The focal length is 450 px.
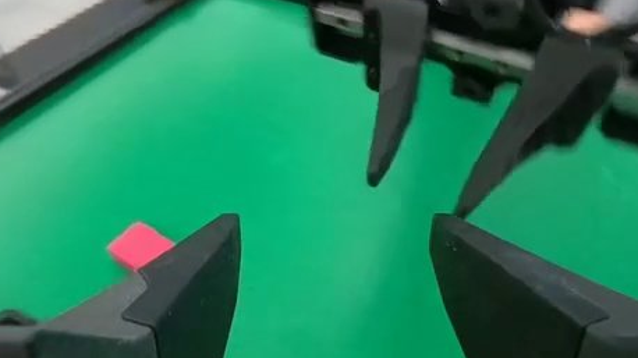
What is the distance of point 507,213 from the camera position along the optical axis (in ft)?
1.298

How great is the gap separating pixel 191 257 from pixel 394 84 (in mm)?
148

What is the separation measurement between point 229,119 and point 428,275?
25.1 cm

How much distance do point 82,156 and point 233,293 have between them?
0.385 m

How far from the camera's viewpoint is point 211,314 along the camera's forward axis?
0.083 m

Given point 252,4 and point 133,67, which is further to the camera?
point 252,4

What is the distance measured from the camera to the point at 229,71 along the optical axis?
0.526 meters

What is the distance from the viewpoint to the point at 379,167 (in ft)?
0.660

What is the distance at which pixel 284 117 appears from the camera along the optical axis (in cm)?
47.3

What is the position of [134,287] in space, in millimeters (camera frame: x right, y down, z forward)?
(-29, 17, 69)

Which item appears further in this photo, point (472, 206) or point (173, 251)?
point (472, 206)

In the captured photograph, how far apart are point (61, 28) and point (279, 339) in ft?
8.628

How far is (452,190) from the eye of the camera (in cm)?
41.2

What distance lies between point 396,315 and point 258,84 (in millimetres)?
302

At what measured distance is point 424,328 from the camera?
1.058 feet

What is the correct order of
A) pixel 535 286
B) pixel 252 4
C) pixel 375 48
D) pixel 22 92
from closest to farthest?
pixel 535 286 → pixel 375 48 → pixel 22 92 → pixel 252 4

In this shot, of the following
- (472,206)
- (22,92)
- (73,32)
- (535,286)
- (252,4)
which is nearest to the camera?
(535,286)

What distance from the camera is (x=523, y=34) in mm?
199

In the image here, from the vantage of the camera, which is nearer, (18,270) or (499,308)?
(499,308)

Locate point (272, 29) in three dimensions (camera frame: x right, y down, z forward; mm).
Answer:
(-63, -202, 600)

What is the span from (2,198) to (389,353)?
1.141 feet

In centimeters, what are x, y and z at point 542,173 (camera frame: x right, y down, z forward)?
(20.8, -0.6, 43.1)

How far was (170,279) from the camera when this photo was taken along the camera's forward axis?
0.235 ft
